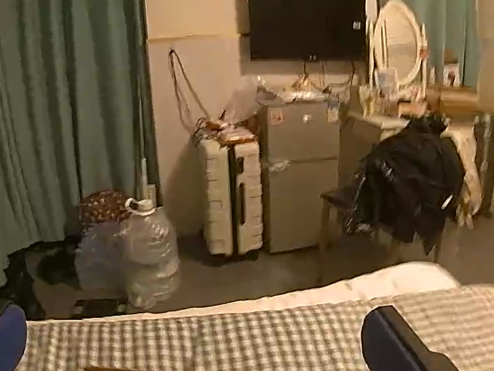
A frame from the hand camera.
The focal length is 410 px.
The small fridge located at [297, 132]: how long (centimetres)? 77.6 cm
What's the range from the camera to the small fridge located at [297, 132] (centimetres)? 198.1 cm
